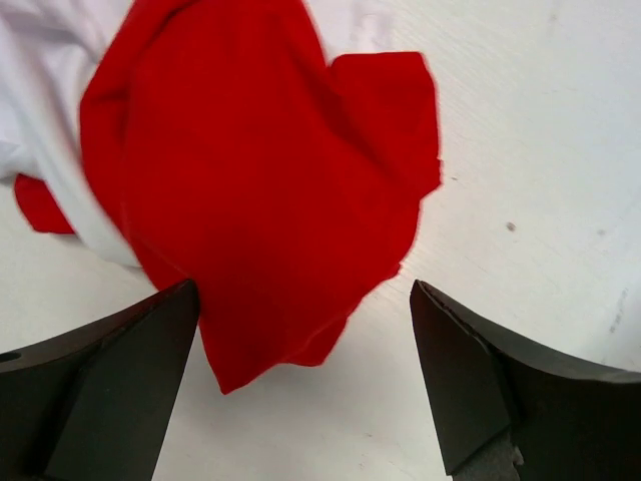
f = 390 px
distance from camera to the surface at (x=155, y=280)? Reply in plain English.
Answer:
From the viewpoint of this photo, the surface at (x=155, y=280) is 0.170 meters away.
What depth would a depth sensor at the camera report for the surface at (x=505, y=48)? Reply in plain English.
Answer:
The distance from the camera to the surface at (x=505, y=48) is 0.286 meters.
the surface at (x=575, y=37) further than 0.6 meters from cam
Return a boolean.
Answer:
False
How distant is the surface at (x=433, y=357) from the surface at (x=36, y=24)? Reply in plain English.
Answer:
The surface at (x=36, y=24) and the surface at (x=433, y=357) are 0.220 meters apart.
